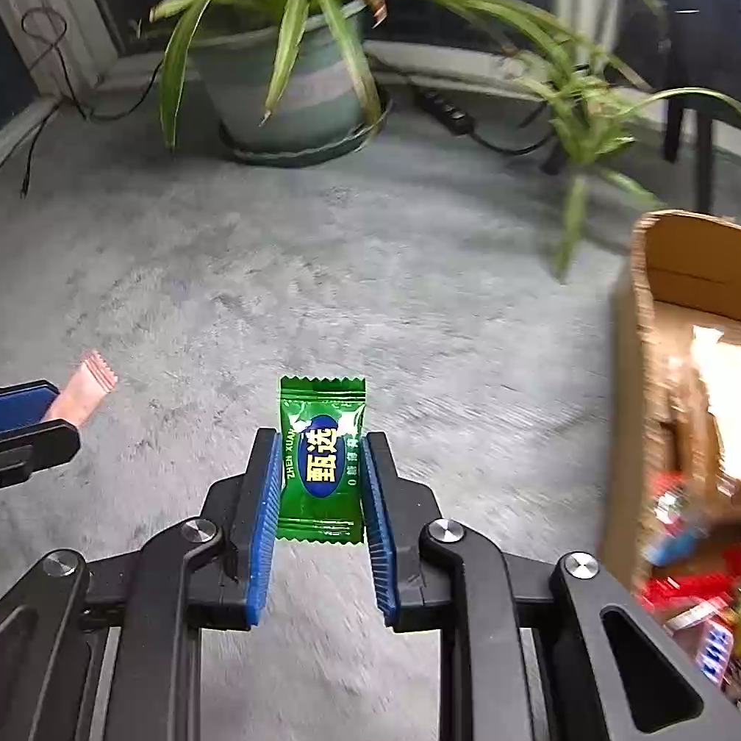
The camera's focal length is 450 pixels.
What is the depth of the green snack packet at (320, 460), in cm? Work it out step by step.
Actual span ~ 4.7 cm
Edge pixels: (320, 540), (322, 378)
Apparent span = sqrt((322 - 320)**2 + (540 - 378)**2) = 162 px
Depth = focal length * actual span / apparent span = 450 * 4.7 / 162 = 13.1 cm
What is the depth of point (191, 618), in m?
0.06
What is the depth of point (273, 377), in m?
0.24
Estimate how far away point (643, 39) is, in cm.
26.2
